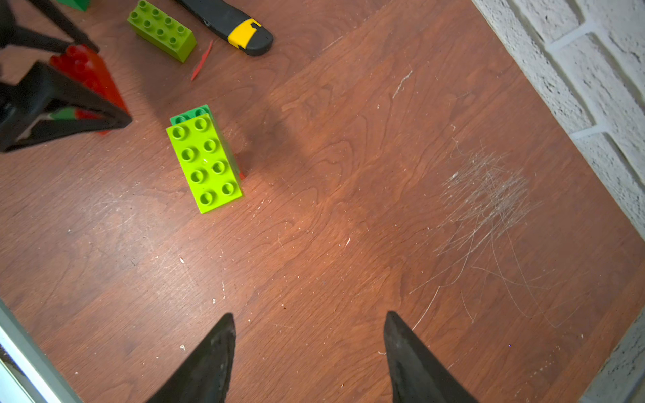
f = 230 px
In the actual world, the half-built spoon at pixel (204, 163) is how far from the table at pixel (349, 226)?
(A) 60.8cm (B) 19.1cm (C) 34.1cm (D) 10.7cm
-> B
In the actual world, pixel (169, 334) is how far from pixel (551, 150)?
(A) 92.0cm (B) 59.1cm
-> B
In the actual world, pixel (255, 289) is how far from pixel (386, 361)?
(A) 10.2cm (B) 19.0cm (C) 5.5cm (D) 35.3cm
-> B
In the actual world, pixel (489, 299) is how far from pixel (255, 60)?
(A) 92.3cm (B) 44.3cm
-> B
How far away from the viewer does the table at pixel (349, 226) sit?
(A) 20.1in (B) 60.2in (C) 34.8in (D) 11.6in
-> D
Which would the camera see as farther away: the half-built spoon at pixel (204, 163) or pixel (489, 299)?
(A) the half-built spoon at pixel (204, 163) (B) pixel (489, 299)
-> B
